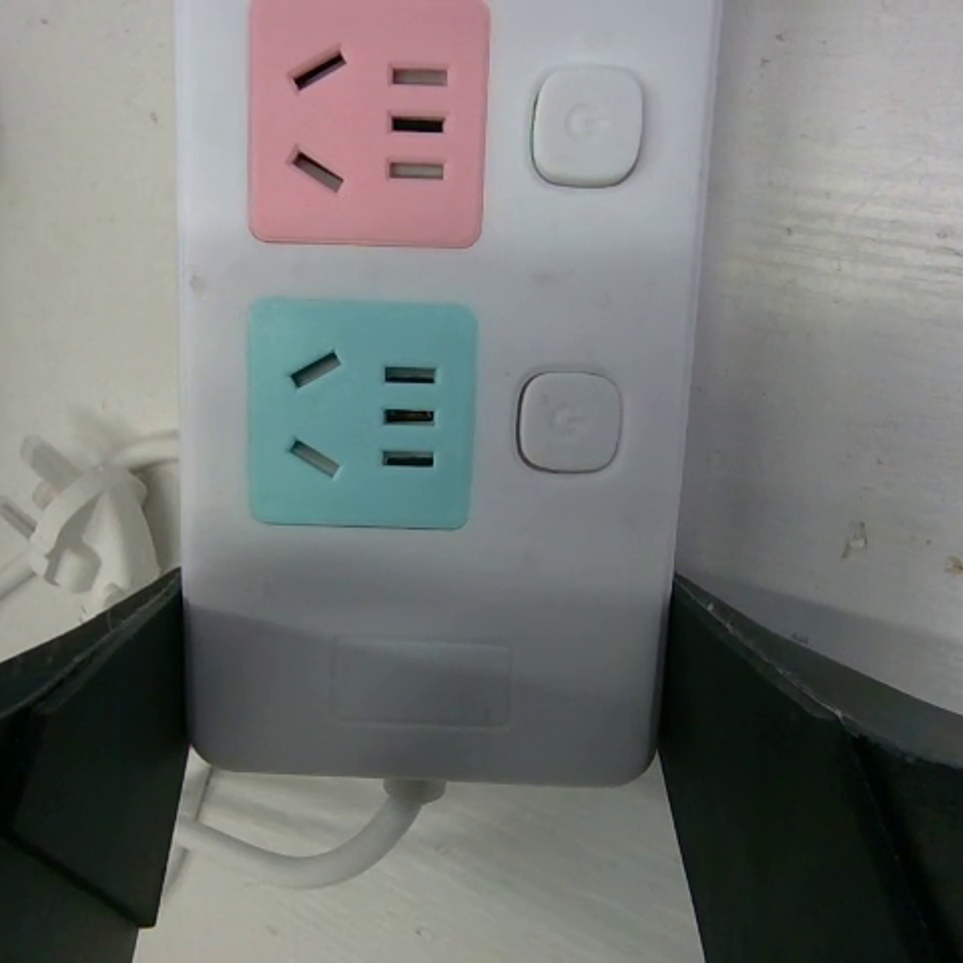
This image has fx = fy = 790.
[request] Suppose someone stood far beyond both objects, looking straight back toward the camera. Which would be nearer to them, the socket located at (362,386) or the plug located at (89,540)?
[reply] The plug
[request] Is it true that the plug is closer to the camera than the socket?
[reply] No
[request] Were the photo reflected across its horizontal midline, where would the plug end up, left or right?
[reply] Left
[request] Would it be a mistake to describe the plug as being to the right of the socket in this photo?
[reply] Yes
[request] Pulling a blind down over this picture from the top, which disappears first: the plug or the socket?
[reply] The socket
